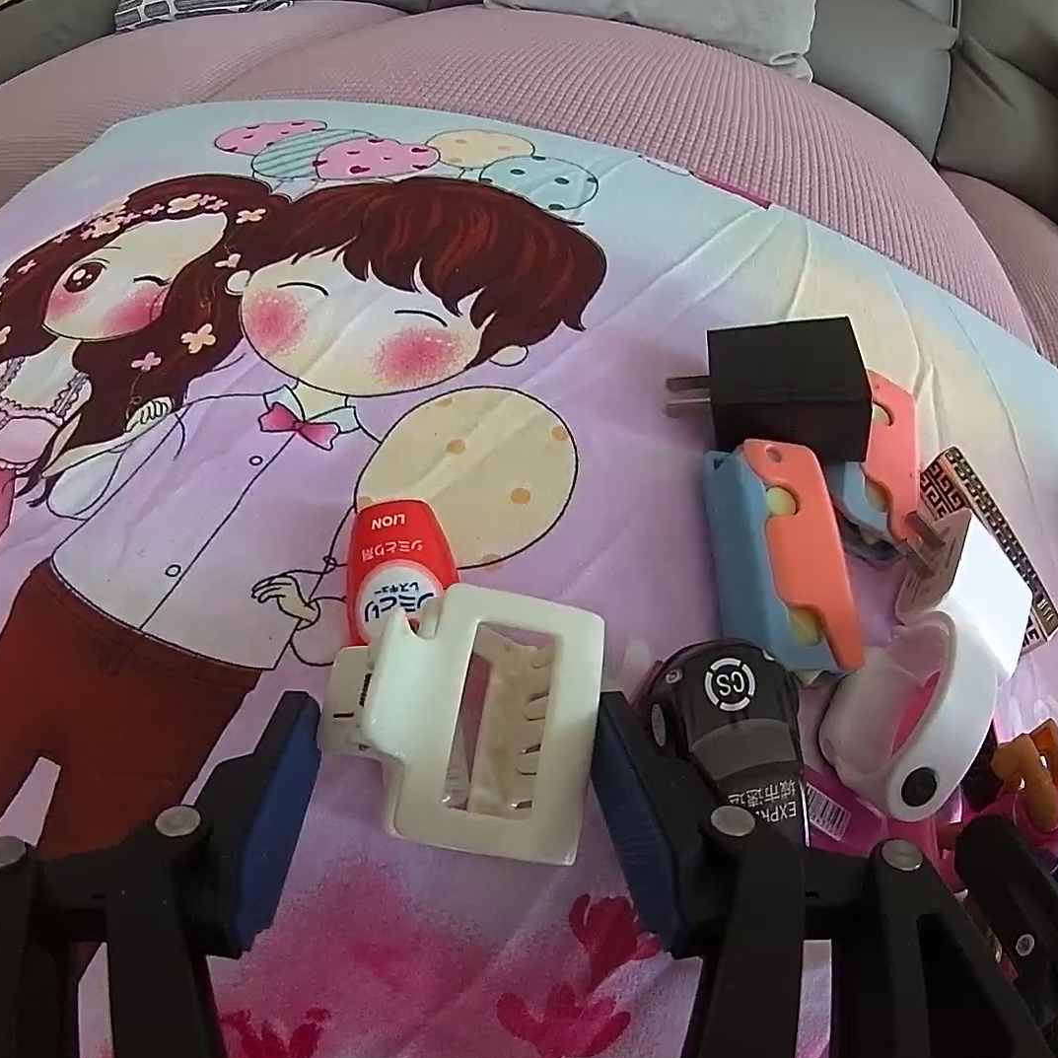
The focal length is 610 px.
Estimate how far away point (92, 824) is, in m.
0.12
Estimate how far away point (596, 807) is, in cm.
12.7
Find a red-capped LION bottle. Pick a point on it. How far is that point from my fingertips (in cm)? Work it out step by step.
Where the fingertips would meet: pixel (446, 709), depth ≈ 13.1 cm
Red-capped LION bottle: pixel (397, 579), depth ≈ 13.9 cm
Ahead = object depth − fingertip depth = 13.9 − 13.1 = 0.8 cm
Right of the fingertips ≈ -1.1 cm
Down from the fingertips ≈ -2.8 cm
Distance = √(ahead² + right² + down²) = √(0.8² + (-1.1)² + (-2.8)²) = 3.1 cm
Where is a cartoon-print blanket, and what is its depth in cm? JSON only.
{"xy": [156, 465], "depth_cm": 17.6}
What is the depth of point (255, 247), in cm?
21.9
